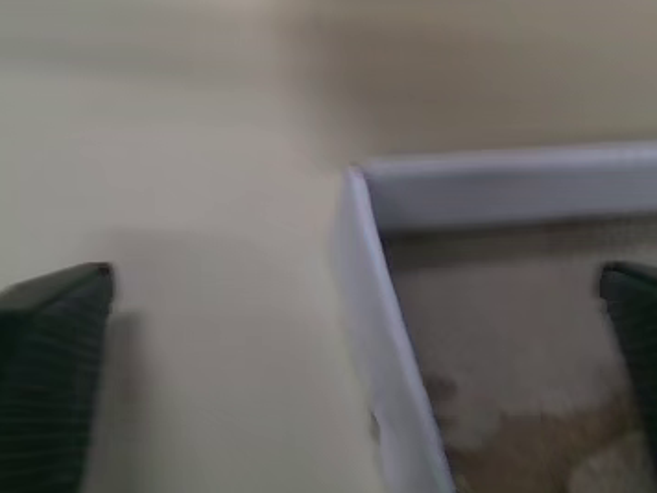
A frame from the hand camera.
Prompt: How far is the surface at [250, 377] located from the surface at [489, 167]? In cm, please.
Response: approx 4.5 cm

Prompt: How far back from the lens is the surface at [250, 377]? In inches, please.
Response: I'd say 4.1 in.

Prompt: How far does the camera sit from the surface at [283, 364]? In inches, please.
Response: 4.1 in from the camera.

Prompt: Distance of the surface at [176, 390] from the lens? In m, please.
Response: That's 0.100 m.

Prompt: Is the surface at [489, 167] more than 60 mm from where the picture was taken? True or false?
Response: True

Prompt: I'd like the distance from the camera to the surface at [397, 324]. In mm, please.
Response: The surface at [397, 324] sits about 92 mm away.

